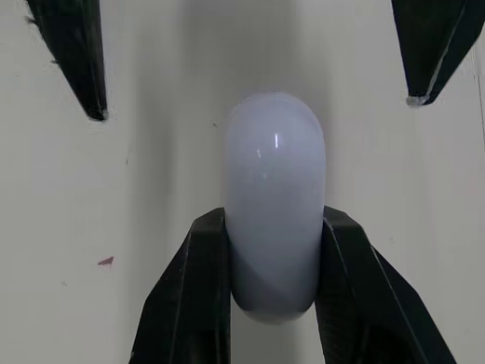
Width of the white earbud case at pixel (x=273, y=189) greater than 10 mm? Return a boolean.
True

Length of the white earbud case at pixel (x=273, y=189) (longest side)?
Around 49 mm

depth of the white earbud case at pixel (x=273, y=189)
Around 70 mm

